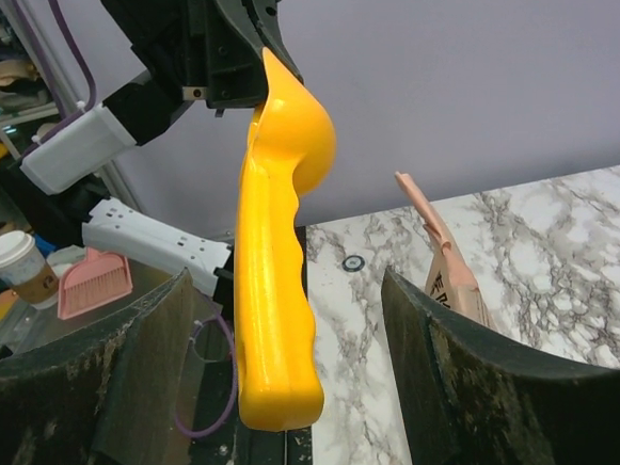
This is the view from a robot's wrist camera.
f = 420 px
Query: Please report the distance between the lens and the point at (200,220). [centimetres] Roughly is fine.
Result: 90
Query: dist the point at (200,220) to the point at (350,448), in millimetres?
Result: 567
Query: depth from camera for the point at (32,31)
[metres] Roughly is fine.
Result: 0.62
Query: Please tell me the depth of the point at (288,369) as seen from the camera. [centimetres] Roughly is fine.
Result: 11
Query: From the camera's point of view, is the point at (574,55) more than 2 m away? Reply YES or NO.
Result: NO
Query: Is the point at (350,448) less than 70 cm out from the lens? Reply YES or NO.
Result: YES
